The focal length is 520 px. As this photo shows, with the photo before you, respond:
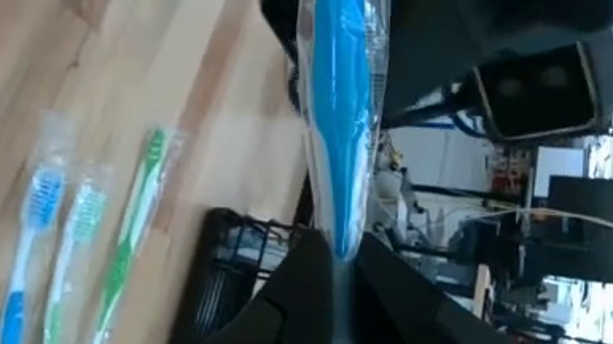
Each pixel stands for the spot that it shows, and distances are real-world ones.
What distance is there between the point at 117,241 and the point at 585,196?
386.7 centimetres

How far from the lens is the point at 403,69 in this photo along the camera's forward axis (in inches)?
5.04

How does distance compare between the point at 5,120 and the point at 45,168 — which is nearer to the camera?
the point at 5,120

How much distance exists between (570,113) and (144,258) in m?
0.275

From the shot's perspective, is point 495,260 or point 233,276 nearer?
point 233,276

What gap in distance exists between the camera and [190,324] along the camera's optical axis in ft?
1.287

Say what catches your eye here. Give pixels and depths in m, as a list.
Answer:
- wrapped blue toothbrush (338, 19): 0.094 m

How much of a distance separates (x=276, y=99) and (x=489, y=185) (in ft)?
13.867

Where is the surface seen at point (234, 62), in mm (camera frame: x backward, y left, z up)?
(-430, 60, 91)

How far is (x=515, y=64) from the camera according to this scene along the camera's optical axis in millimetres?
210

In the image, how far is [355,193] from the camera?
9.5cm

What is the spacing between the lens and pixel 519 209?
11.979 feet

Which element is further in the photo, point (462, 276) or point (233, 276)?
point (462, 276)

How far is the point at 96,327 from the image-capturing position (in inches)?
12.47

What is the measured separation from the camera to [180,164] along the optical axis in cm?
38.0

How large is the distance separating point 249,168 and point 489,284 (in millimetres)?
3058

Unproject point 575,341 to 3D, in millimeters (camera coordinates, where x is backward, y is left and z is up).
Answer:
(-3713, -1899, -1198)

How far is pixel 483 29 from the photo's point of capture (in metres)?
0.139
